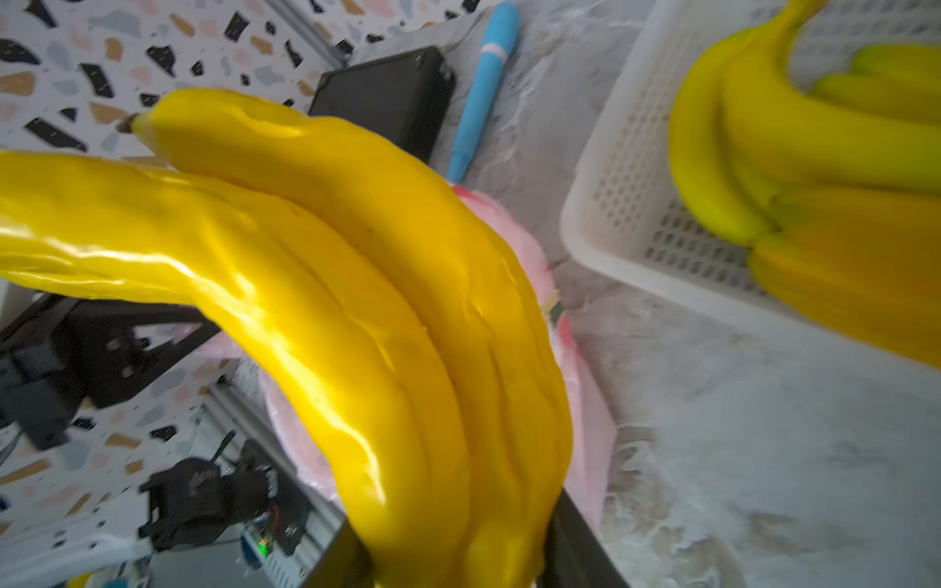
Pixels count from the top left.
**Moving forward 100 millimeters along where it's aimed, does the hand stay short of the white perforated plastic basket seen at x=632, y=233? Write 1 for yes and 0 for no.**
1

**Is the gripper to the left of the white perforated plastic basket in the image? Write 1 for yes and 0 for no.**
1

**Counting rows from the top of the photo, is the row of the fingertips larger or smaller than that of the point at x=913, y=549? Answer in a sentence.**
The row number is smaller for the fingertips.

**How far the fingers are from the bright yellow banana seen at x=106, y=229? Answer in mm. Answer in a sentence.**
Distance from the claw tips to the bright yellow banana seen at x=106, y=229 is estimated at 94 millimeters.

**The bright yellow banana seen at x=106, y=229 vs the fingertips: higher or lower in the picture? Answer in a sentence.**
In the picture, the bright yellow banana seen at x=106, y=229 appears higher than the fingertips.

